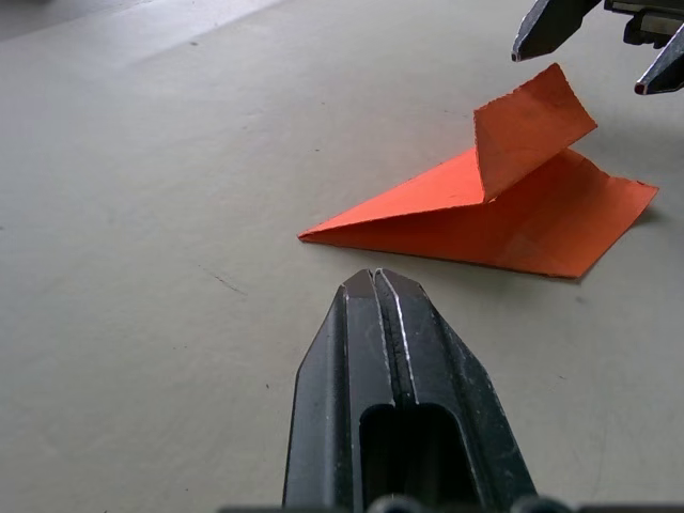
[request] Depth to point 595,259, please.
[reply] roughly 163 millimetres
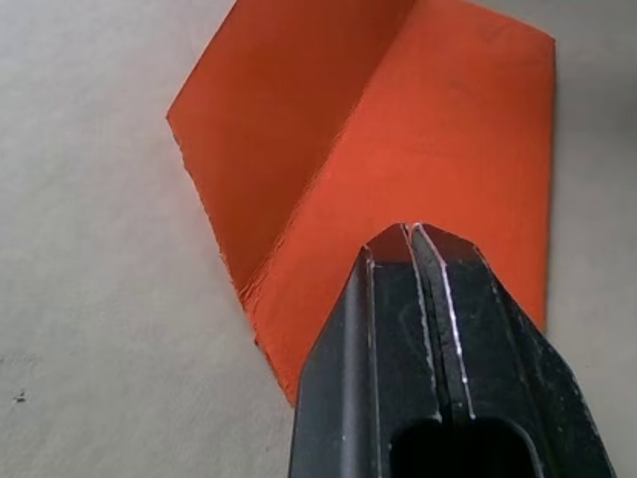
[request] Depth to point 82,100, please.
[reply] roughly 120 millimetres
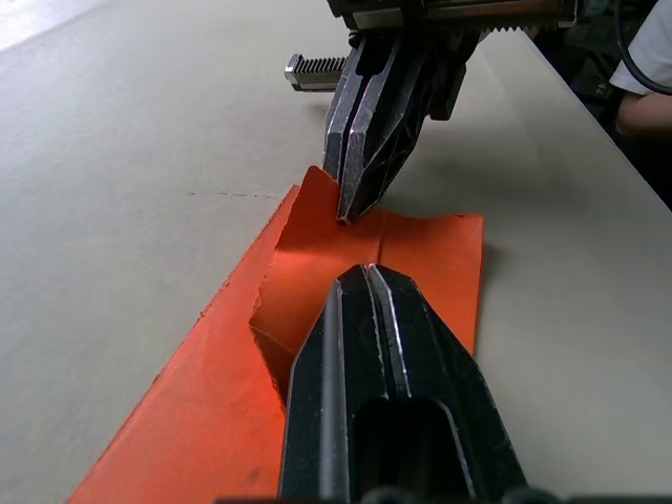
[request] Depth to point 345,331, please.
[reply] roughly 67 millimetres
